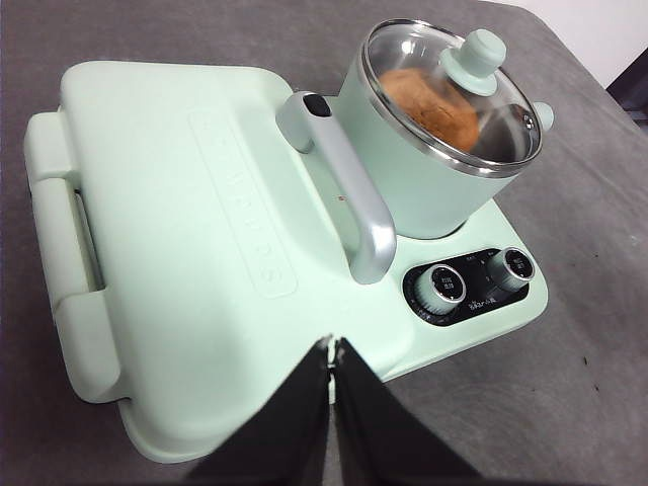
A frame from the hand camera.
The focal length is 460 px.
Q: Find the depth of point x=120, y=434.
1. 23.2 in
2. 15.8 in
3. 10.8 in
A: 3
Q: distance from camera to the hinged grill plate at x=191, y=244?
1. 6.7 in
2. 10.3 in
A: 2
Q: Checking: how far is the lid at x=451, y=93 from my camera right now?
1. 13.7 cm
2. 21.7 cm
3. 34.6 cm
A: 3
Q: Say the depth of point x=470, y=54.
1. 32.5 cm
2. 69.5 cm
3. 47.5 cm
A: 1
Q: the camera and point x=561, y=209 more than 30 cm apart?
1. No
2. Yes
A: 2
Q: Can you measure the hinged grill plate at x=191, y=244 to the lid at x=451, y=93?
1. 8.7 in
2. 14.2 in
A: 1
